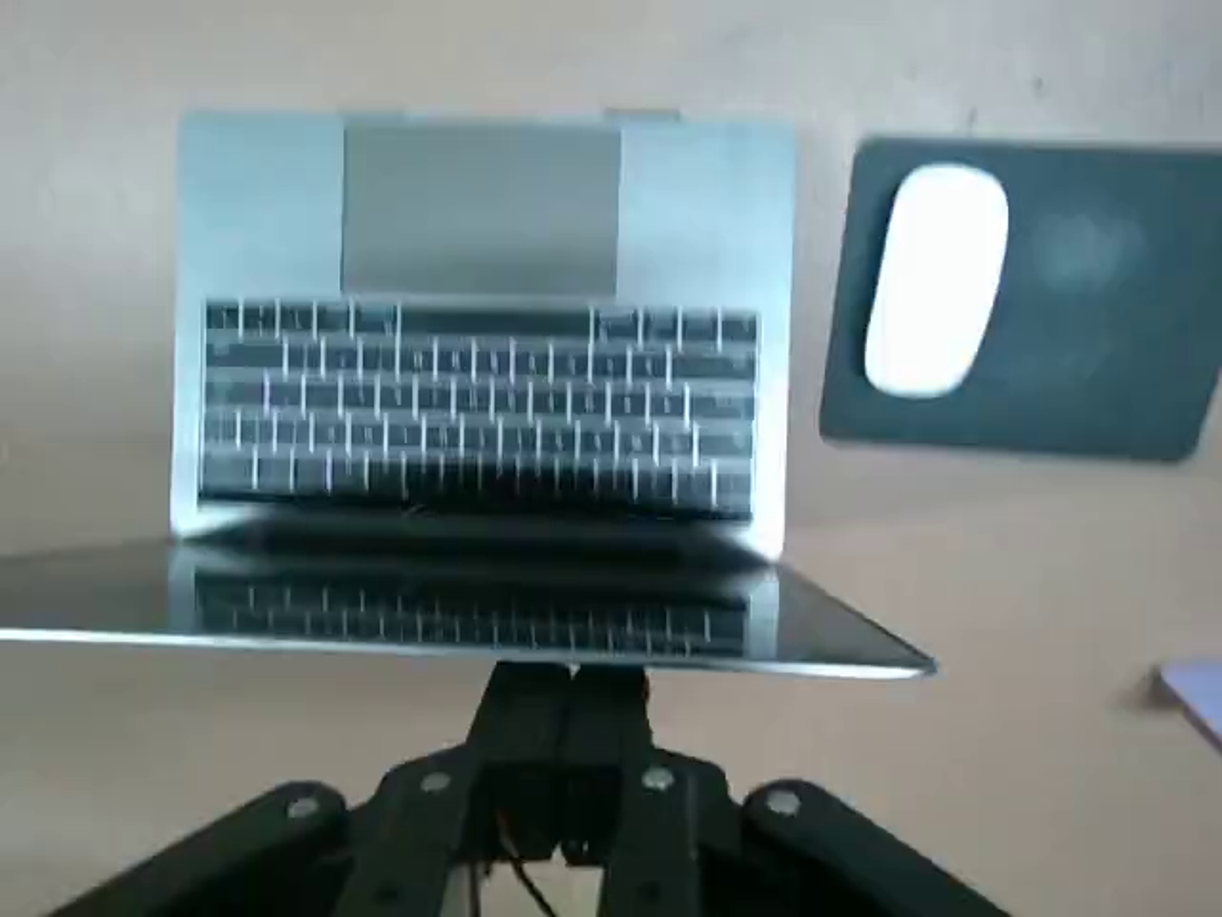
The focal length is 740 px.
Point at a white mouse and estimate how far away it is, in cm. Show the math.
Pixel: (948, 230)
Edge pixels: (915, 398), (961, 165)
Span in pixels = sqrt((961 - 915)**2 + (398 - 165)**2) = 237 px
Real span ~ 12.2 cm
Depth = focal length * real span / span in pixels = 740 * 12.2 / 237 = 38.1 cm
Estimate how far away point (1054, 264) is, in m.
0.385
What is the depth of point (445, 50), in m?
0.373
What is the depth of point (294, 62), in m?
0.380
